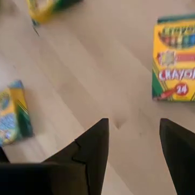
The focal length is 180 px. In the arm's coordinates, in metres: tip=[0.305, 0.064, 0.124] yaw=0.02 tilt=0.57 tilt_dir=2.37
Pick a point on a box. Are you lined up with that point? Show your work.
Box: at (185, 57)
Spot straight below the gripper: (170, 113)
Offset right in the picture ~ 0.021 m
Offset up in the picture ~ 0.069 m
Picture right, in the arm's axes = (cos(yaw), sin(yaw)) = (cos(0.02), sin(0.02)) = (1.000, 0.020)
Picture up, in the arm's axes = (-sin(yaw), cos(yaw)) = (-0.020, 1.000)
Move = offset right * picture right + offset up * picture up = 0.021 * (1.000, 0.020) + 0.069 * (-0.020, 1.000) = (0.020, 0.069) m
Goal = tip + move = (0.305, 0.064) + (0.020, 0.069) = (0.325, 0.133) m
Length of the move = sqrt(0.020**2 + 0.069**2) = 0.072 m
Lined up (within 0.02 m)? 0.072 >= 0.02, so no
